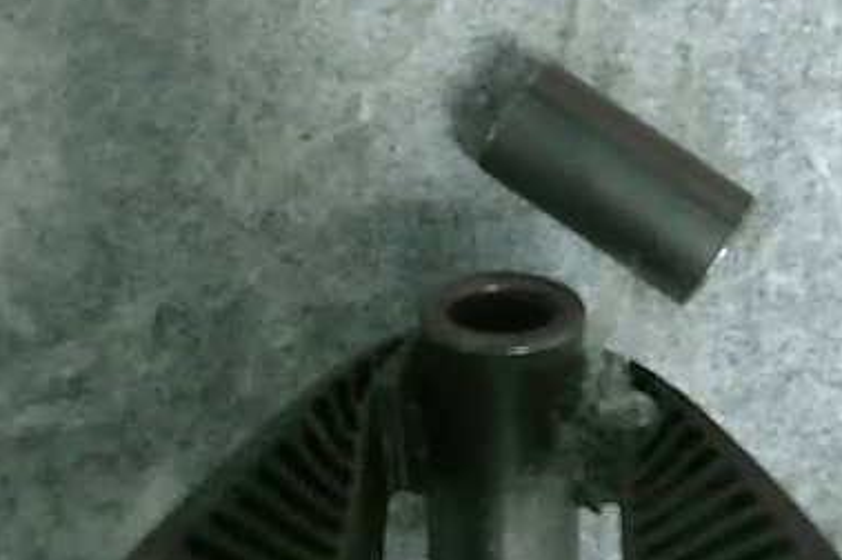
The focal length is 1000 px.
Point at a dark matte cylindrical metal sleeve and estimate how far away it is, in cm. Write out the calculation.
Position in the image: (585, 161)
Opposite edges: (508, 107), (721, 252)
Size in pixels = sqrt((721 - 508)^2 + (252 - 107)^2) = 258 px
Actual size: about 3.2 cm
Distance = focal length * actual size / size in pixels = 1000 * 3.2 / 258 = 12.4 cm
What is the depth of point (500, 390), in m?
0.102
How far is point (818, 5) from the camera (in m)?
0.148
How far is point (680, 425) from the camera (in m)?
0.105
